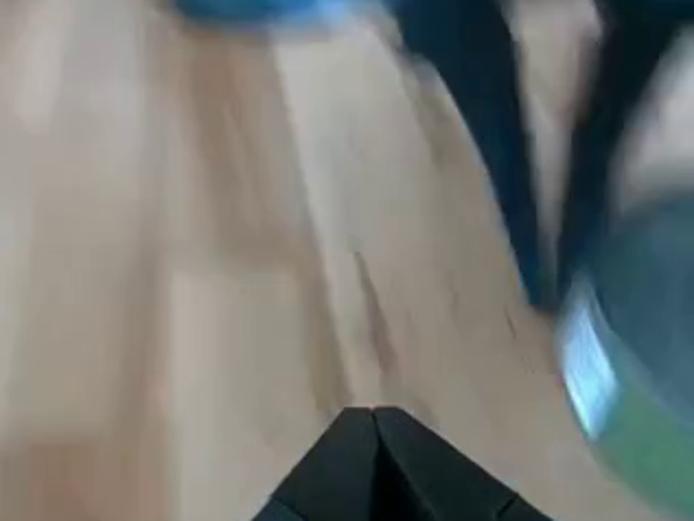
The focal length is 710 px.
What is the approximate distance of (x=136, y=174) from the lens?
24.2 centimetres

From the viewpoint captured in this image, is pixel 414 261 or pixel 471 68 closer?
pixel 471 68

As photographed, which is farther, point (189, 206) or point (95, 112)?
point (95, 112)

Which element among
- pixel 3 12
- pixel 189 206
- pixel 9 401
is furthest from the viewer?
pixel 3 12

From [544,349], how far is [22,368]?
5.44 inches

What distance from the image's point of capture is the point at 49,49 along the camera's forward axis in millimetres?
303

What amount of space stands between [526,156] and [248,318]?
0.084 meters

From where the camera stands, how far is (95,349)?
187 mm

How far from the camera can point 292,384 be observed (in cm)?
18.0

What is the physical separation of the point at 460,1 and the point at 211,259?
99 millimetres

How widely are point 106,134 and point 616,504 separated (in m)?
0.205

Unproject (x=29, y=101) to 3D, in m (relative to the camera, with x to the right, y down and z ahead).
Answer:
(-0.123, -0.061, 0.273)

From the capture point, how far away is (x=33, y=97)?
0.906 ft

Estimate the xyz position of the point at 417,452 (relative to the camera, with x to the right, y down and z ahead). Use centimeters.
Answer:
(0.9, 2.4, 8.7)

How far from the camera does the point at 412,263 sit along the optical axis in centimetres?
21.2

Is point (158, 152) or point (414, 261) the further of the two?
point (158, 152)

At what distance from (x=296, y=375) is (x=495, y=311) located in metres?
0.059

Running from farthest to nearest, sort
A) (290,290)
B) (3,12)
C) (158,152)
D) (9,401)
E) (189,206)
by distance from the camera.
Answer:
(3,12) > (158,152) > (189,206) > (290,290) > (9,401)

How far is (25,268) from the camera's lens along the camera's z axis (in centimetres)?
20.9

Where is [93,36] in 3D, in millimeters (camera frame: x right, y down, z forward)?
(-110, -97, 311)

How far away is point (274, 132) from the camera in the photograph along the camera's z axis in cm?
26.0

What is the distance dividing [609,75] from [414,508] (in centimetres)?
12.6

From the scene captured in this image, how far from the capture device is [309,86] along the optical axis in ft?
0.925
